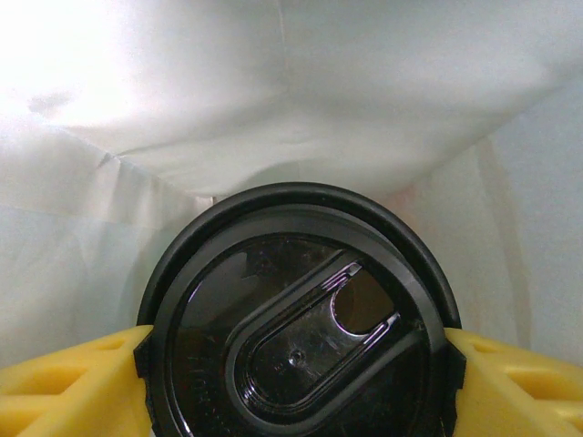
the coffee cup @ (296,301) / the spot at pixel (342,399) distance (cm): 2.4
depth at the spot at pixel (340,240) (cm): 8.0
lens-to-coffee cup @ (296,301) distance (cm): 8.2
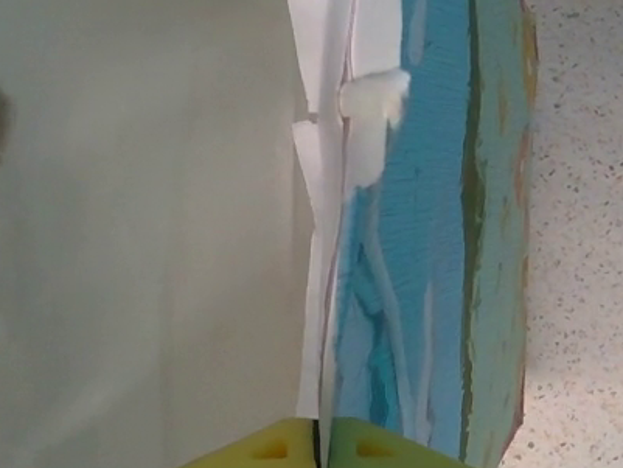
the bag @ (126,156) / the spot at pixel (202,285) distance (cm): 9.2
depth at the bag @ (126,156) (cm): 36.6
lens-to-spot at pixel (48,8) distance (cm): 32.4
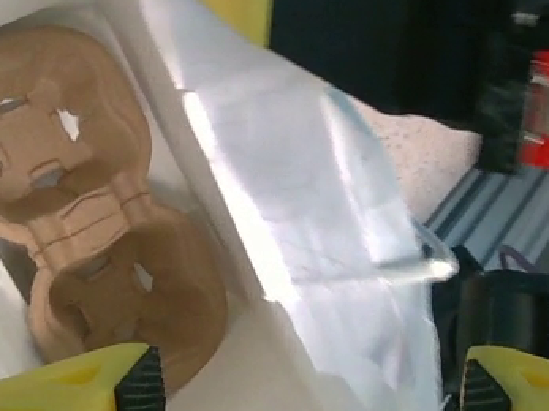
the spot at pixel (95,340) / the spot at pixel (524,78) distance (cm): 23.0
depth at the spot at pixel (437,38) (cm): 12.6
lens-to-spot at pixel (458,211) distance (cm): 57.4
